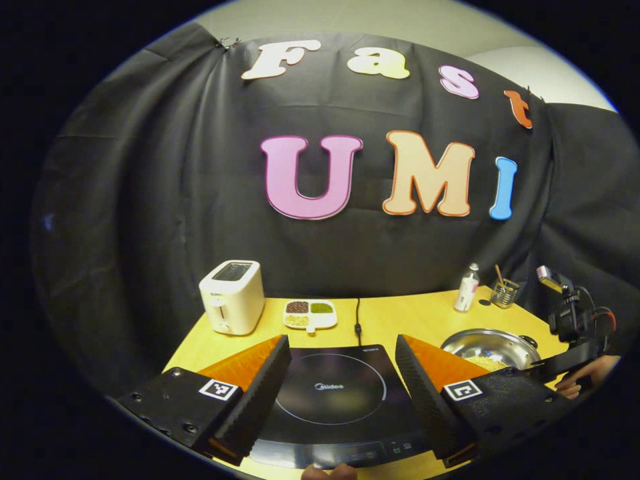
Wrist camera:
Please report the distance between the lens and the spot at column 461, row 314.

20.7 inches.

If you measured from the camera, would the spot at column 197, row 229 or the spot at column 315, row 335 be closer?

The spot at column 315, row 335.

What distance separates the spot at column 469, row 149 from the camera?

21.1 inches.

Checking: how far is the spot at column 490, row 125 from my camera right now?

19.6 inches.

Is distance camera to the spot at column 422, row 195 smaller than 36 inches?

Yes.

Please verify whether the lens is less than 60 inches from the spot at column 293, row 234.

Yes.

Distance from the spot at column 422, row 195 to the spot at column 197, row 229?

30.0 inches.

